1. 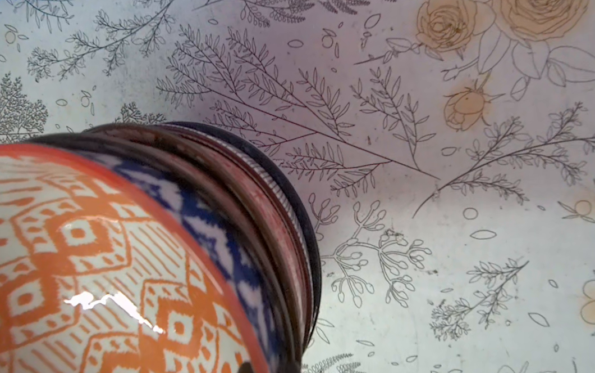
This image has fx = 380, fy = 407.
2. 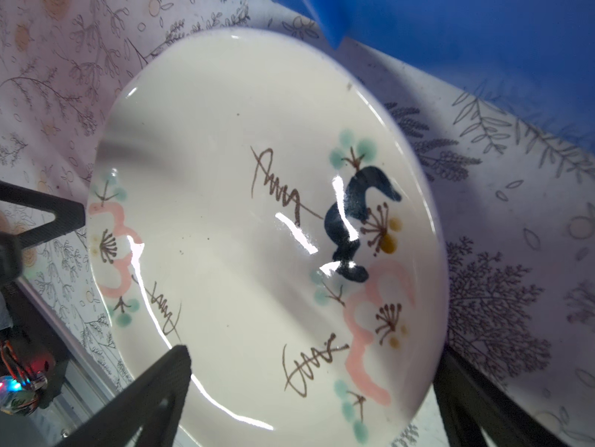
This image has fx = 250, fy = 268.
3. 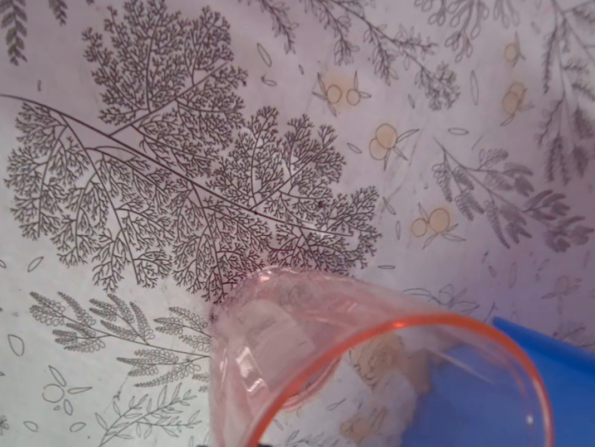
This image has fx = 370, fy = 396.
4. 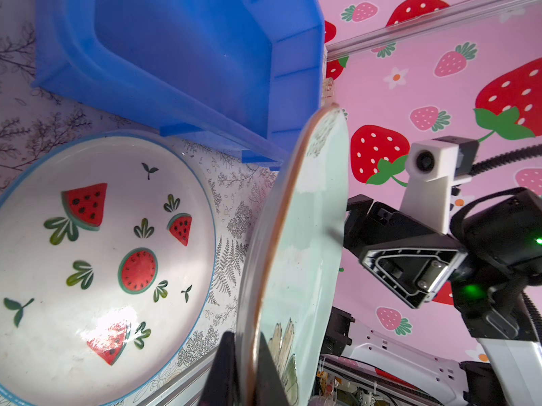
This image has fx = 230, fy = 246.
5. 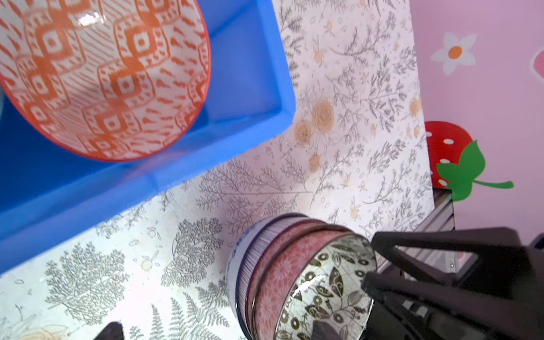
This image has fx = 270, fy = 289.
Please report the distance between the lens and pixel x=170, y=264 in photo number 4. 0.230 metres or so.
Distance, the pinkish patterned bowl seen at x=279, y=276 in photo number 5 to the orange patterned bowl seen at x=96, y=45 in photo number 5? Roughly 0.193 metres in a straight line.
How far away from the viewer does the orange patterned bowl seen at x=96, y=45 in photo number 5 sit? Approximately 0.166 metres.
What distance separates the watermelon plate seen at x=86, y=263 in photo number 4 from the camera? Depth: 0.155 metres.
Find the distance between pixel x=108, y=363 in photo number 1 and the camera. Estimated at 0.143 metres.
